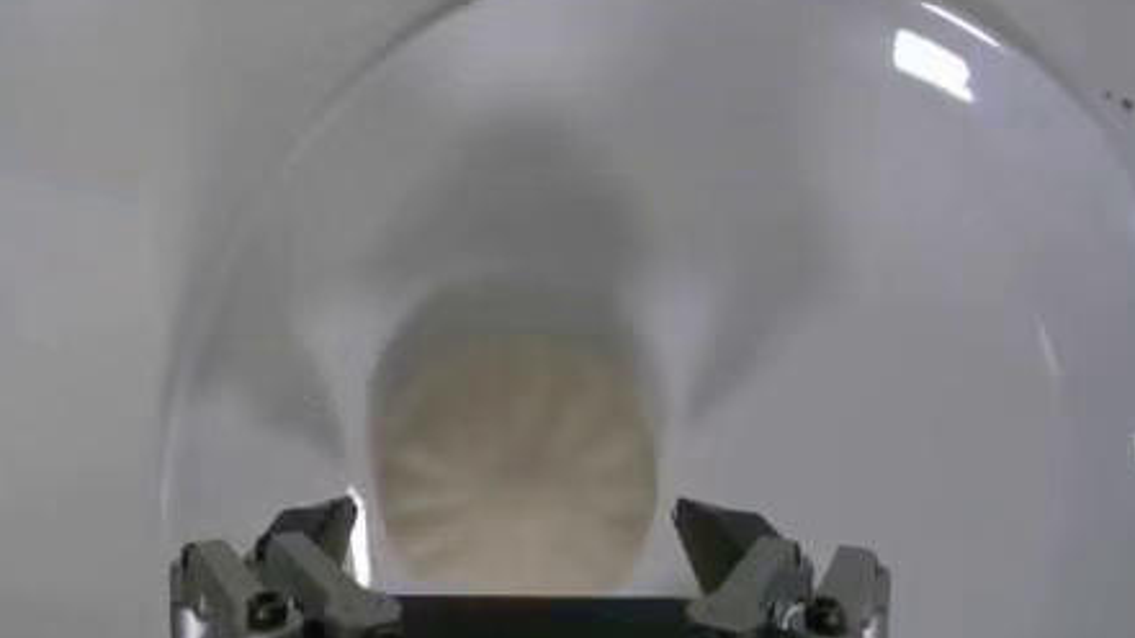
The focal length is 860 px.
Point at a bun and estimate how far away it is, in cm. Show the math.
Position in the image: (508, 456)
Endpoints: (374, 464), (655, 464)
Apparent size = 655 - 374 = 281 px
Actual size ≈ 8.4 cm
Distance from the camera = focal length · actual size / apparent size = 860 · 8.4 / 281 = 25.7 cm
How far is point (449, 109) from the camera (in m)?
0.243
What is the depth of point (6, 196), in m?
0.251
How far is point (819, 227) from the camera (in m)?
0.264
